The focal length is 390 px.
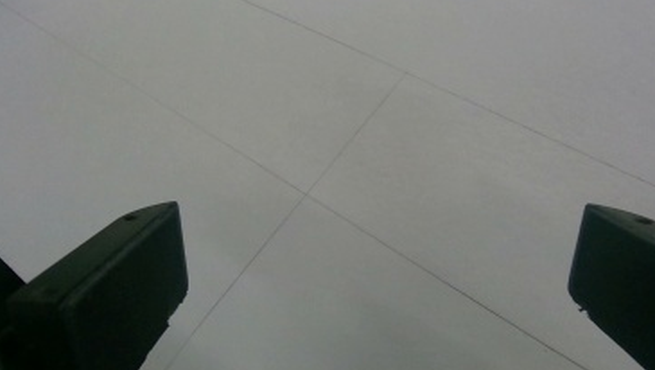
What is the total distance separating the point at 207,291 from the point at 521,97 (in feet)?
0.611

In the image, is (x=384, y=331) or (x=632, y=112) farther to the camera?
(x=632, y=112)

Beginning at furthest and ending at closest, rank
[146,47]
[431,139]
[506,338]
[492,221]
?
[146,47] > [431,139] > [492,221] > [506,338]

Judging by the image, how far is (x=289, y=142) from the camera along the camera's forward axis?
0.208 m

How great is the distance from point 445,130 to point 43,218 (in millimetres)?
212

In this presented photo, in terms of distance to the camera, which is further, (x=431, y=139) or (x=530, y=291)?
(x=431, y=139)

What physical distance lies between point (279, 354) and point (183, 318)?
4.5 centimetres

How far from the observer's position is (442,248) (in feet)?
0.565

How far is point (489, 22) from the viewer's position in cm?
23.4

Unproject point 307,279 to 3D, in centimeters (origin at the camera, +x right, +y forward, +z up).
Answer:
(-0.9, 17.2, -4.2)

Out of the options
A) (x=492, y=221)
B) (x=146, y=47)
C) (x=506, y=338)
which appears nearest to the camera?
(x=506, y=338)

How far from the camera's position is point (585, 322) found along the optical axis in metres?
0.152

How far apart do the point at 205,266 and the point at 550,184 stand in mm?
166

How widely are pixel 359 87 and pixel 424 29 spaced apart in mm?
59

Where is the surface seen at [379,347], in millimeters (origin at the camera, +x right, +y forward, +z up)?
(21, 156, -66)

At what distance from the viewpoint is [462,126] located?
0.201 meters

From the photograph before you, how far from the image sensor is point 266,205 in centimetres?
19.2

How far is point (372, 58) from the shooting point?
0.230 metres

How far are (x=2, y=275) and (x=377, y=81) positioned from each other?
21.4 cm

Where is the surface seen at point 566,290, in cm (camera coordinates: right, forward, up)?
(10.0, 15.8, -4.4)

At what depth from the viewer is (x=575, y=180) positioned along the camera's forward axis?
181 millimetres

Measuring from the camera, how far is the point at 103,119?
0.751 ft

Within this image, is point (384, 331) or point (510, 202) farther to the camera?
point (510, 202)
